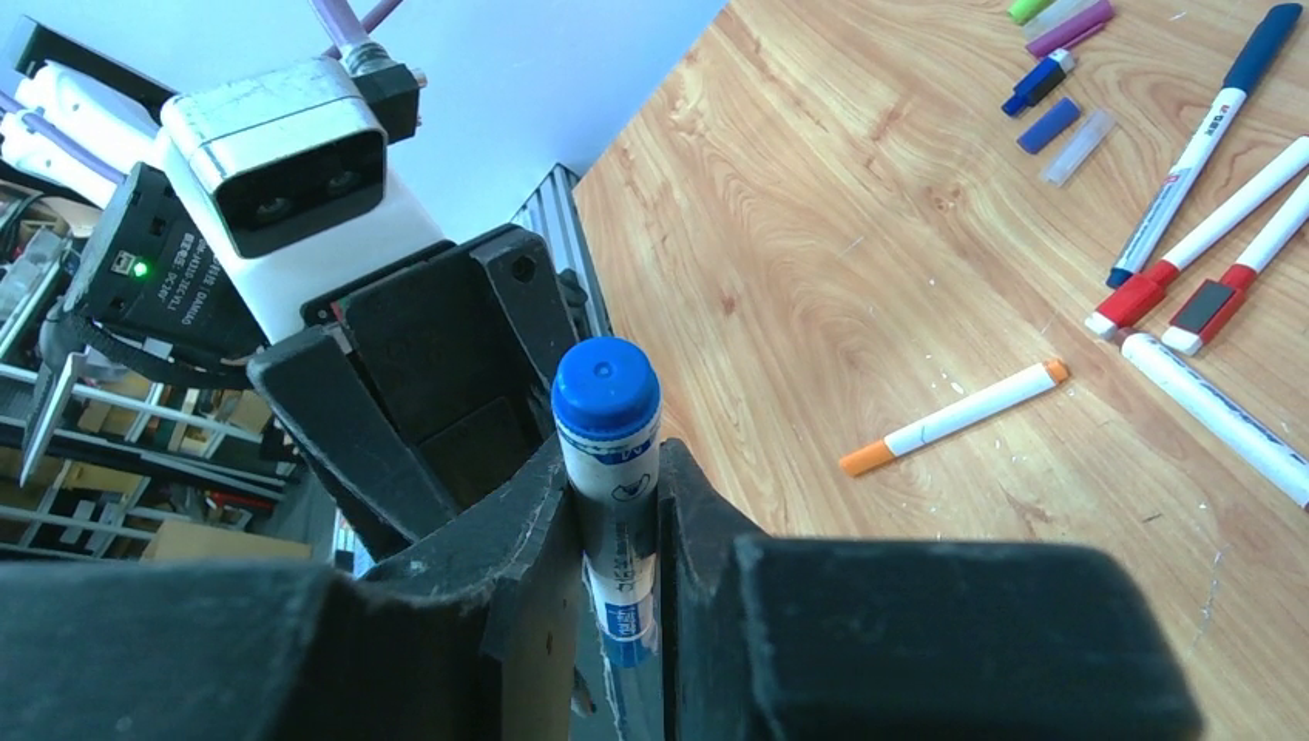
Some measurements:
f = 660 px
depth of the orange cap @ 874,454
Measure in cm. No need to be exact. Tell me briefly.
From where the picture was taken, the orange cap @ 874,454 is about 36 centimetres away.
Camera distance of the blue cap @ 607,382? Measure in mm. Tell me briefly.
Measured from the camera, the blue cap @ 607,382 is 91 millimetres away.
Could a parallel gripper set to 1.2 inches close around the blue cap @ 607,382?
yes
